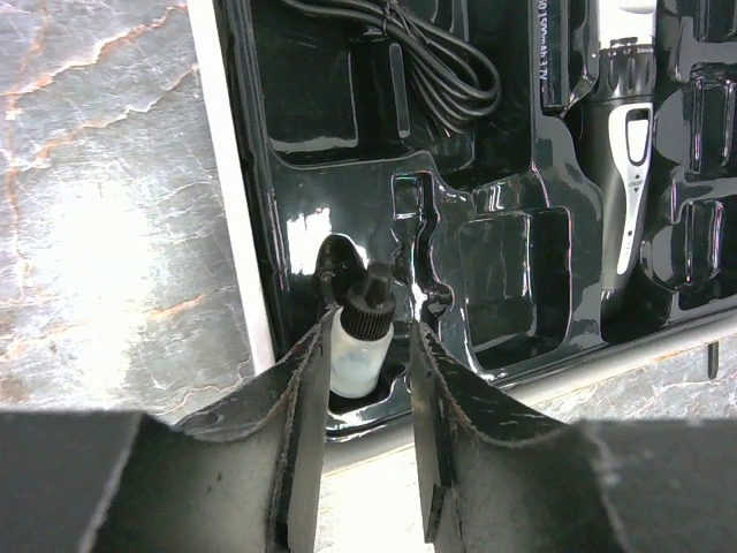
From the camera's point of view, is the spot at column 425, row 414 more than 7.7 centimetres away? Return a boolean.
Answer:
true
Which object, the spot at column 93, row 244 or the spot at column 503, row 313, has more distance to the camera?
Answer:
the spot at column 503, row 313
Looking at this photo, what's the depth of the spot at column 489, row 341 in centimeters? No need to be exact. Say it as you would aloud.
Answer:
nineteen centimetres
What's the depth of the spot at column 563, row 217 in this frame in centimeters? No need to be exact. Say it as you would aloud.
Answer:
nineteen centimetres
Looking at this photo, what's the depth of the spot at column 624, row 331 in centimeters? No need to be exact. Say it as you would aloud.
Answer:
twenty-one centimetres
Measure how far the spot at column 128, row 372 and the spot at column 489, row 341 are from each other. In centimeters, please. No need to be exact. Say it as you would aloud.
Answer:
fifteen centimetres
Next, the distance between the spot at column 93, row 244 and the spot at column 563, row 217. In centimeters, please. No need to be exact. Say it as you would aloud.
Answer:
nineteen centimetres
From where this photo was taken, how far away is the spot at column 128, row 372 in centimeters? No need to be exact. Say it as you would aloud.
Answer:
eighteen centimetres
